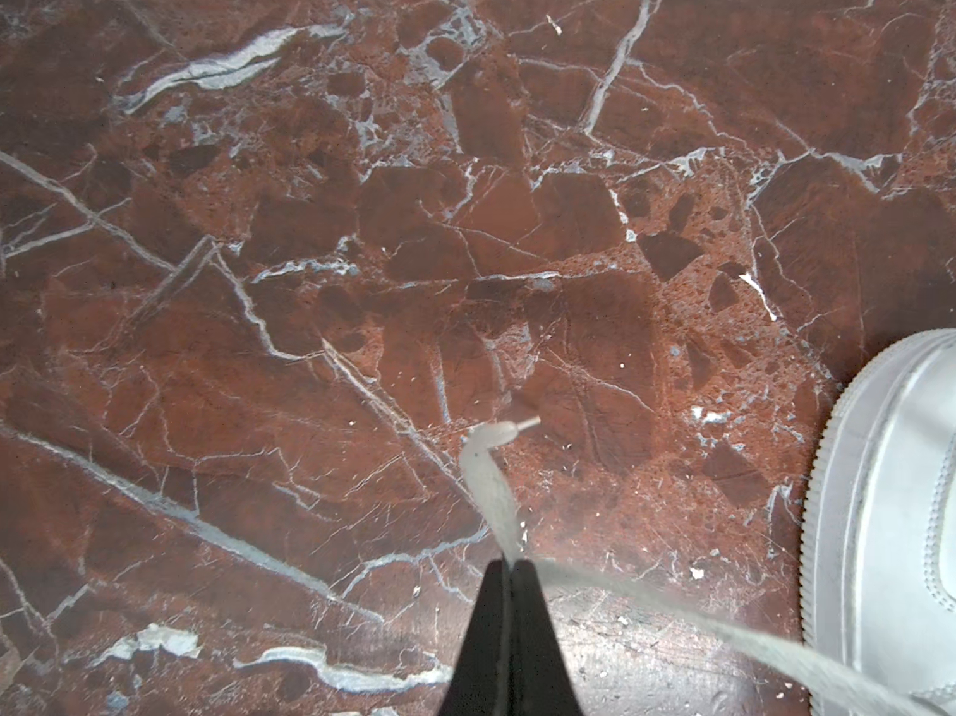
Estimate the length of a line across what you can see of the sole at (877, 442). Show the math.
Real span ≈ 14.4 cm
Edge pixels: (805, 643), (917, 334)
Span in pixels = √((917 - 805)² + (643 - 334)²) = 329 px
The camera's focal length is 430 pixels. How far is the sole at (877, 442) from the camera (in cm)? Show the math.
Depth = focal length × real span / span in pixels = 430 × 14.4 / 329 = 18.8 cm
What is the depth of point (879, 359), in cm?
20.2
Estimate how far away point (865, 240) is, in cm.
21.6
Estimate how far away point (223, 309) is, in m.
0.222
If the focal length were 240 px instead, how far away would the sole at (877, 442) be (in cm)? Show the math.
Depth = focal length × real span / span in pixels = 240 × 14.4 / 329 = 10.5 cm
